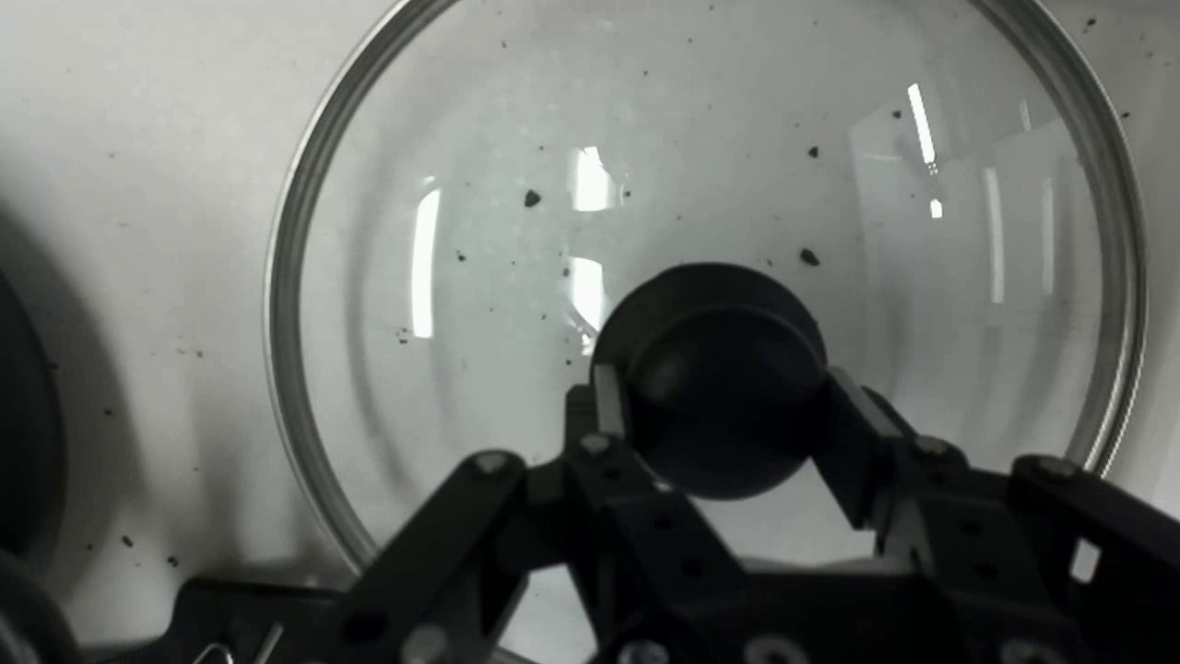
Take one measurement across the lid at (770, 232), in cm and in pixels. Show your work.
Actual span ≈ 24.5 cm
Edges: (269, 297), (1135, 186)
Apparent span = √((1135 − 269)² + (297 − 186)²) = 873 px
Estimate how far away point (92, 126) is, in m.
0.235
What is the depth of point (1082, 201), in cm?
22.4
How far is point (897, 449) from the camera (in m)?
0.127
